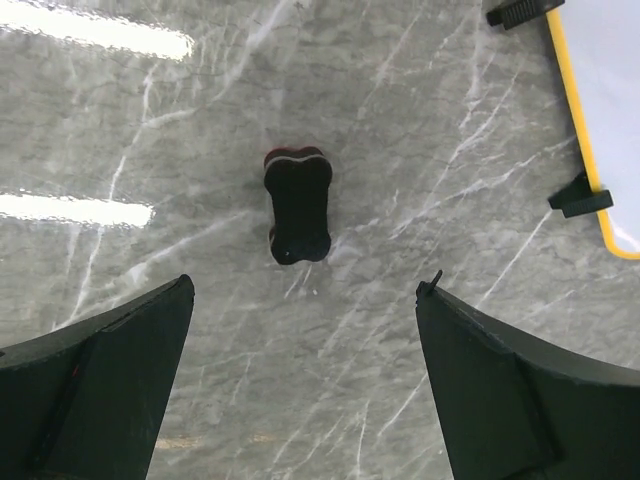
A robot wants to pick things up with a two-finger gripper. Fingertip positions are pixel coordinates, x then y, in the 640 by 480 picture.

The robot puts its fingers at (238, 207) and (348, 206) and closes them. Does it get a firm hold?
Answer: Yes

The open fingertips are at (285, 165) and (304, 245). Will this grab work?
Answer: No

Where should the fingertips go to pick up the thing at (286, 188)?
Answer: [[251, 211], [336, 203]]

